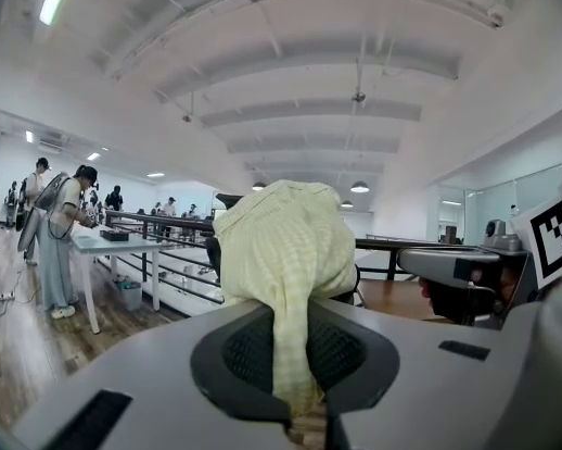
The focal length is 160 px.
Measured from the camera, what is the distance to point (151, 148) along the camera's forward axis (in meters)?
2.81

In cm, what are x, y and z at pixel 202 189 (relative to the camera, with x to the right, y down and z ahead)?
(-250.6, -109.6, 486.3)

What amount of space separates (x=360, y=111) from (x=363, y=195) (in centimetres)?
280.1

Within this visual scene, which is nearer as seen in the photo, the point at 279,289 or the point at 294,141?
the point at 279,289

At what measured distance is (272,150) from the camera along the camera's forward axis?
4.41 meters

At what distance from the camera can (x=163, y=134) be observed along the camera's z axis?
2.93m

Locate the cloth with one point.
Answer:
[288, 251]

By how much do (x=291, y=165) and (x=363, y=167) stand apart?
2.28m

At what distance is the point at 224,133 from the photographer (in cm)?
396.1

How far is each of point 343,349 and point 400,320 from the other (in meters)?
0.03

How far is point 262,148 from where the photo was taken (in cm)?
448.4

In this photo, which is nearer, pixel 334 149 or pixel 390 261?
pixel 390 261

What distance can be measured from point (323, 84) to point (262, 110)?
4.804 ft

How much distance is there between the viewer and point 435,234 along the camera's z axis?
296.8cm

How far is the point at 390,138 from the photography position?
10.465 ft

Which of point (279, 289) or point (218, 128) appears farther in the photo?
point (218, 128)

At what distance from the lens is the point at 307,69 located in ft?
6.35

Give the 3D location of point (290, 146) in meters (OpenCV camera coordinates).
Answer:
(0.245, -2.184, 4.228)
